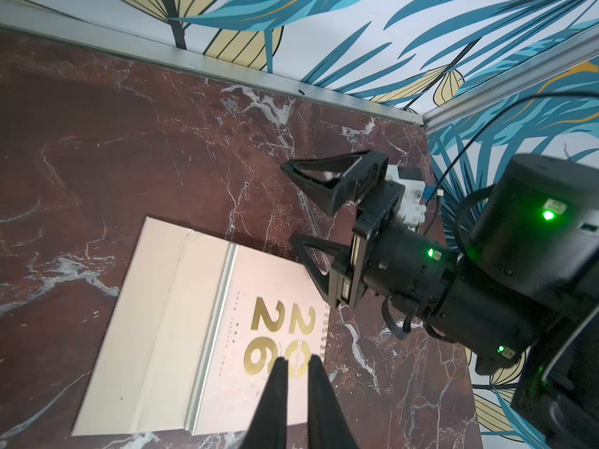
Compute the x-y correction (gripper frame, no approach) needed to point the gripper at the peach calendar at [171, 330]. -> Left by 10.8 cm, down by 8.7 cm
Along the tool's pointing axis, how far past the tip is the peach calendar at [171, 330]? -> ~9.3 cm
